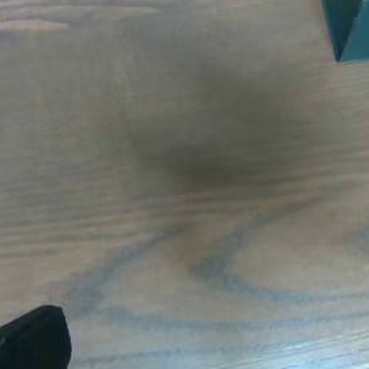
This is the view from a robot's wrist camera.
how far the point at (228,292) from the point at (13,59)
A: 24.7 centimetres
B: 12.6 centimetres
=> A: 24.7 centimetres
how far the point at (336,333) from the point at (237,220)
A: 22.3 centimetres
B: 10.3 centimetres
=> B: 10.3 centimetres
how far the point at (89,201) from the point at (121,165)
A: 12.9 centimetres
B: 3.3 centimetres
C: 8.2 centimetres
D: 5.2 centimetres
=> B: 3.3 centimetres
I wonder if the point at (336,333) is further away from the camera than the point at (89,201).
A: No
B: Yes
=> A: No
I want to know how far the point at (13,59) is from the camera.
A: 83.8 centimetres
B: 23.7 centimetres
C: 55.0 centimetres
D: 36.1 centimetres
=> D: 36.1 centimetres
Report the depth value at the point at (228,292).
A: 8.3 centimetres
B: 19.1 centimetres
C: 12.6 centimetres
D: 29.1 centimetres
=> D: 29.1 centimetres
The point at (237,220) is how far from the camera?
A: 30.3 centimetres
B: 16.9 centimetres
C: 54.4 centimetres
=> A: 30.3 centimetres
how far away is the point at (121,165) from the camera in this shot
A: 62.2 centimetres
B: 32.6 centimetres
C: 118.9 centimetres
=> B: 32.6 centimetres
